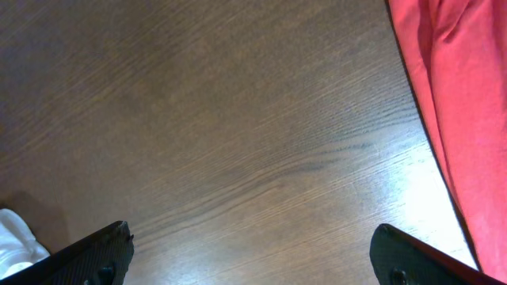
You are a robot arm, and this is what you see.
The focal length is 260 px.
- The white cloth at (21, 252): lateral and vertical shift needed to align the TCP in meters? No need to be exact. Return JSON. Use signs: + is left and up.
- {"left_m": 0.31, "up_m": -0.20}
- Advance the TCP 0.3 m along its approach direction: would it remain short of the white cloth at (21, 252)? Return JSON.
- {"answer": false}
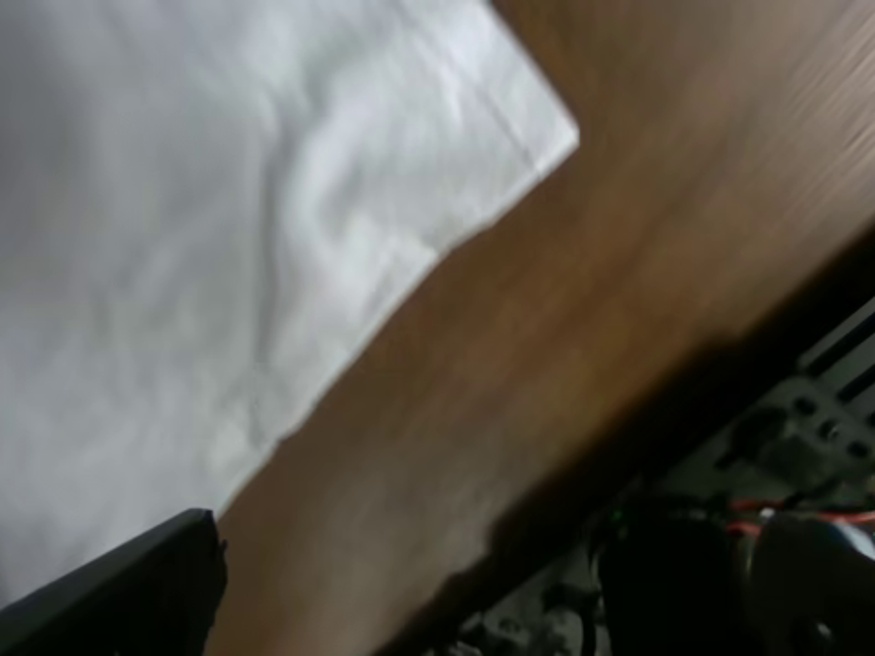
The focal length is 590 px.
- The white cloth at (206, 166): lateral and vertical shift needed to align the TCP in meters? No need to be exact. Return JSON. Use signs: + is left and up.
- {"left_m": 0.10, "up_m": 0.03}
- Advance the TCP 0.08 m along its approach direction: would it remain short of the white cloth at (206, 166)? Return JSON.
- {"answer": true}
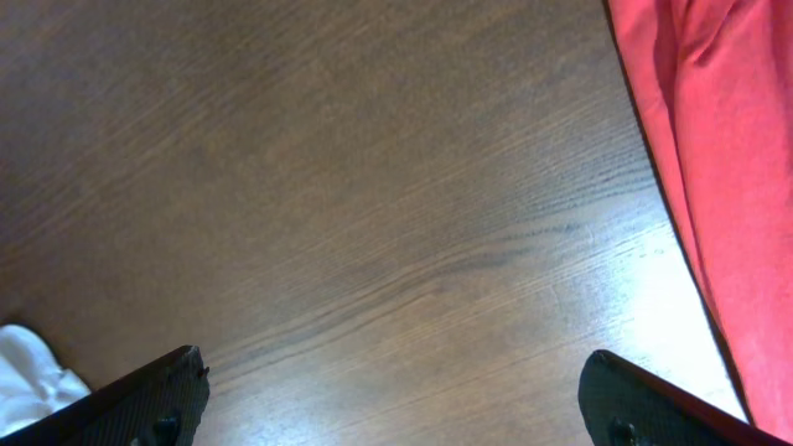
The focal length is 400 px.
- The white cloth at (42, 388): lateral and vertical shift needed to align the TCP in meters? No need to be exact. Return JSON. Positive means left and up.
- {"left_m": 0.30, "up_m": -0.20}
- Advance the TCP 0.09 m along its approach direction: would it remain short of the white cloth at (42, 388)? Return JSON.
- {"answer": true}
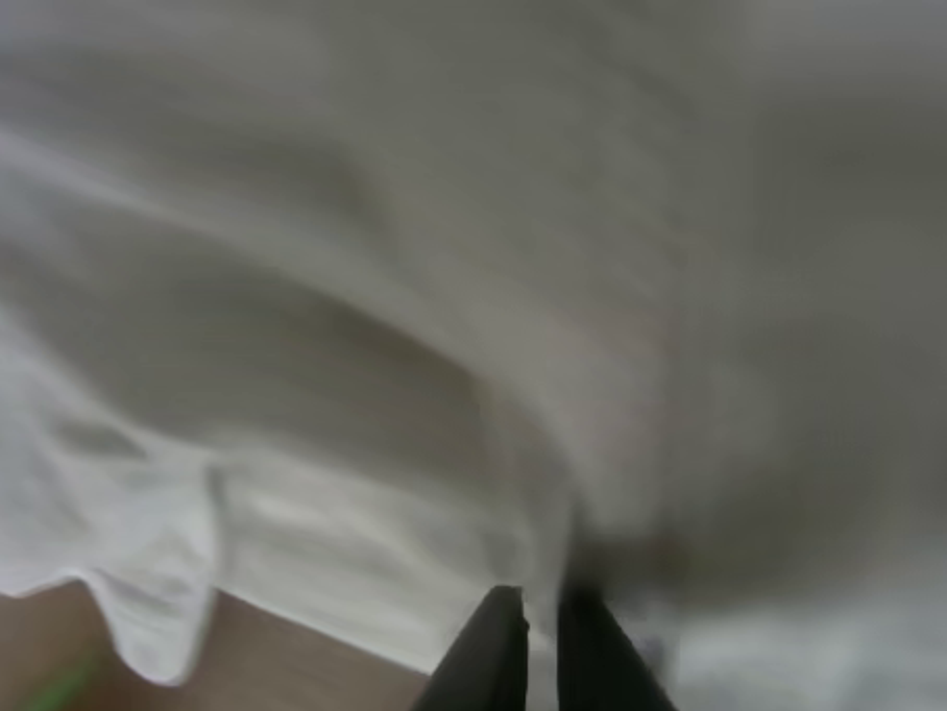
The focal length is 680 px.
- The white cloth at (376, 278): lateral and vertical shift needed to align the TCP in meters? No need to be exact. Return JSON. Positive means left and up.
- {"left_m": 0.02, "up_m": 0.04}
